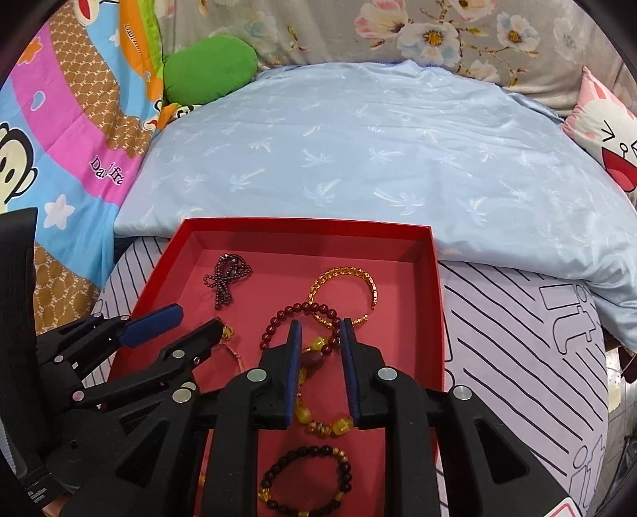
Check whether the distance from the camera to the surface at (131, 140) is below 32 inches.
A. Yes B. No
A
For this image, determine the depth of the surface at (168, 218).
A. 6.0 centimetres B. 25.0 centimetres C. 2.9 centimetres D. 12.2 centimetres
B
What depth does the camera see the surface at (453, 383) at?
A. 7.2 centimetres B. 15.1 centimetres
B
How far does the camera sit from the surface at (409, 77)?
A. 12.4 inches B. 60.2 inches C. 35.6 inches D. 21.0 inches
D
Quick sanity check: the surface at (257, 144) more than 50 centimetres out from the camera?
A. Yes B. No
B
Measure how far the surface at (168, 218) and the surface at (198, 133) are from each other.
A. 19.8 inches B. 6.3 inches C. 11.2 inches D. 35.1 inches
C
